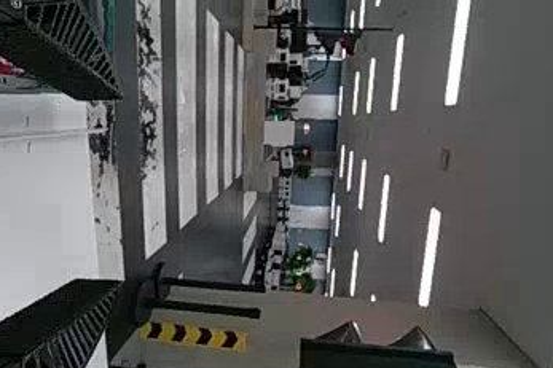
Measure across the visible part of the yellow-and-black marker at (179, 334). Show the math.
Real span: about 79.7 cm
Edges: (140, 330), (246, 342)
Span in pixels = sqrt((246 - 140)^2 + (342 - 330)^2) = 107 px
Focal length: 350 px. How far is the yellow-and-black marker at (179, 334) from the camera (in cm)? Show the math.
Depth = focal length * real span / span in pixels = 350 * 79.7 / 107 = 260.7 cm
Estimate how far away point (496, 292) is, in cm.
270.4
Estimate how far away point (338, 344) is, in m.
1.681
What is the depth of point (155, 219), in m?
2.757
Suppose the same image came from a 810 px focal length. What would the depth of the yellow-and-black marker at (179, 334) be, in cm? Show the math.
Depth = focal length * real span / span in pixels = 810 * 79.7 / 107 = 603.3 cm
